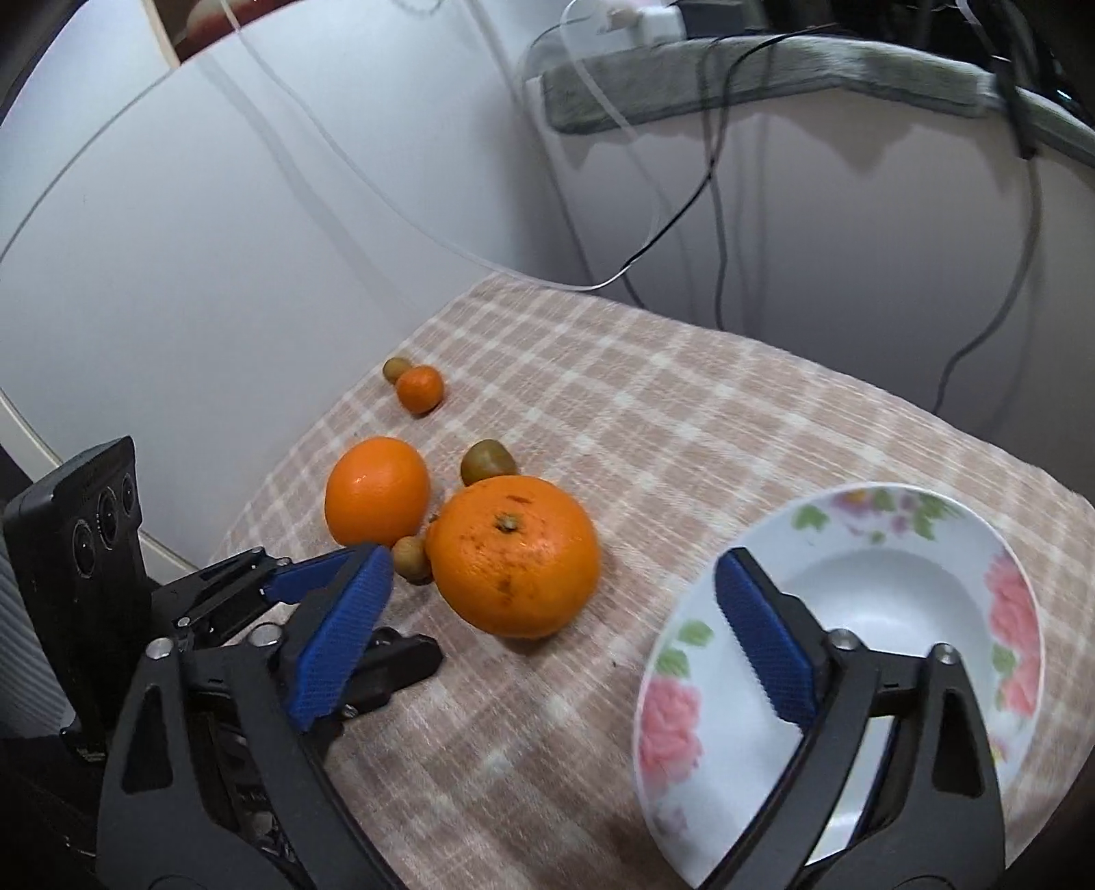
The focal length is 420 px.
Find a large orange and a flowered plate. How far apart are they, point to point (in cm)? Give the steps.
Large orange: pixel (514, 554), depth ≈ 15.2 cm
Flowered plate: pixel (903, 567), depth ≈ 12.3 cm
Gap in the image plane ≈ 16.0 cm
Depth gap = 15.2 − 12.3 = 2.9 cm
Straight-line distance = √(gap in the image plane² + depth gap²) = √(16.0² + 2.9²) = 16.3 cm
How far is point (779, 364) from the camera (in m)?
0.235
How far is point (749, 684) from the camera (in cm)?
13.1
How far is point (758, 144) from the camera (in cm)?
25.6
